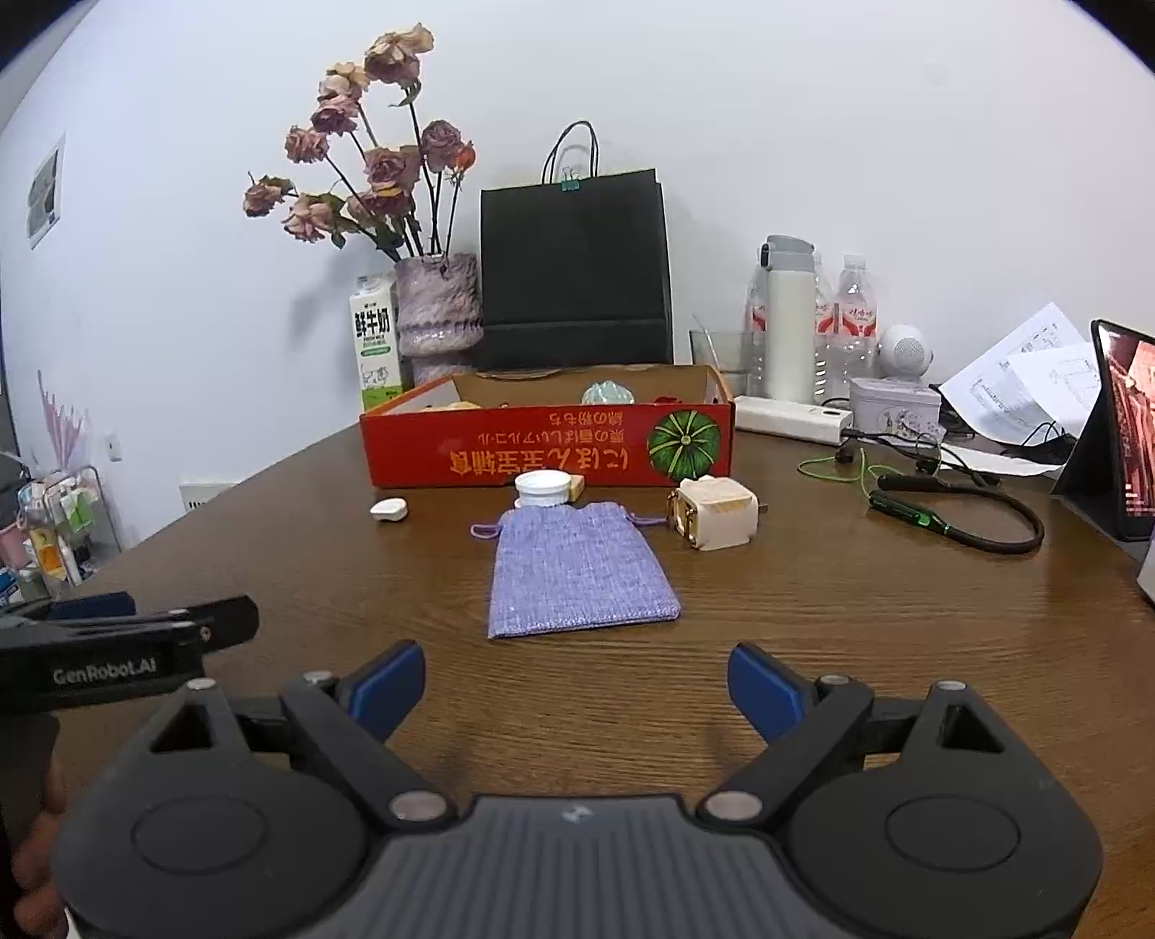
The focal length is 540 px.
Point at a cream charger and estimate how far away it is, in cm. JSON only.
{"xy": [715, 517], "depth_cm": 32.7}
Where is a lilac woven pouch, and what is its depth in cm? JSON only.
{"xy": [578, 571], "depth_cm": 31.3}
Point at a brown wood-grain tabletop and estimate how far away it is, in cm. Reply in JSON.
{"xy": [867, 615], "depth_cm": 25.6}
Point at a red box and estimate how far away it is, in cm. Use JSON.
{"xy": [549, 452], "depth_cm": 44.1}
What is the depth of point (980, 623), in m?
0.23
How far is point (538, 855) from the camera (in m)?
0.05
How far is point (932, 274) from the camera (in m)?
0.61
